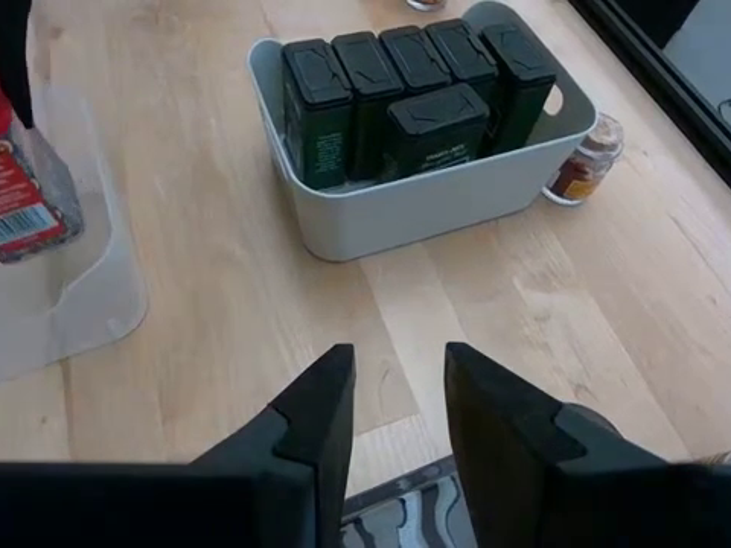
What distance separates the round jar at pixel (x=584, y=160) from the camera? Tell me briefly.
About 335 millimeters.
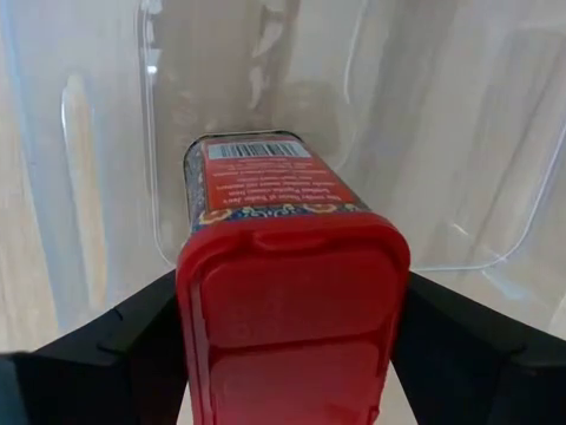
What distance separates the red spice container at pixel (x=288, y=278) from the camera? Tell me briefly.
About 74 millimeters.
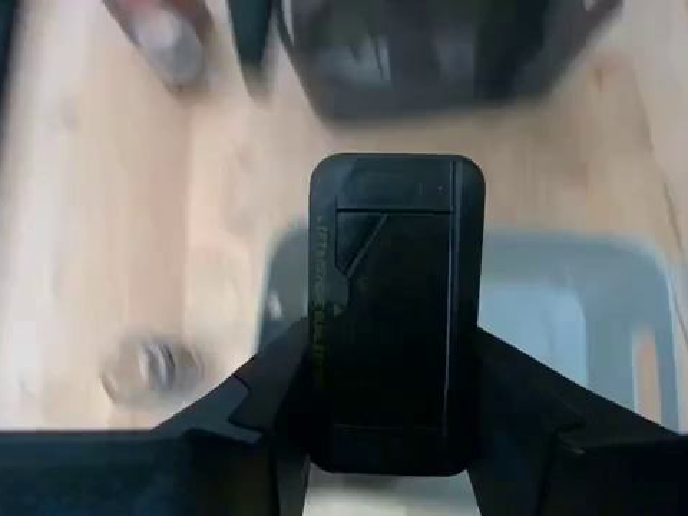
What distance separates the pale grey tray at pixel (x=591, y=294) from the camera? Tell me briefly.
About 288 millimeters.
